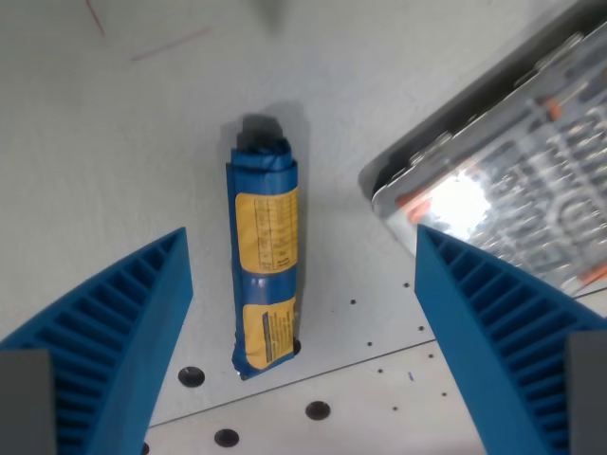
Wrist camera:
[request] Which one is more in the foreground, the spot at pixel (x=251, y=361) or the spot at pixel (x=5, y=54)?
[reply] The spot at pixel (x=5, y=54).
[request] How far is the spot at pixel (x=417, y=438) from where the picture was taken?
[reply] Approximately 42.8 cm.
[request] How far back from the lens is the spot at pixel (x=374, y=208)?
[reply] Approximately 32.7 cm.
[request] Would you say the spot at pixel (x=333, y=96) is behind the spot at pixel (x=37, y=302), depth-wise, from the camera's view? True or false?
[reply] False.
[request] Is the spot at pixel (x=590, y=233) more distant from the camera than 16 cm? True or false?
[reply] True.
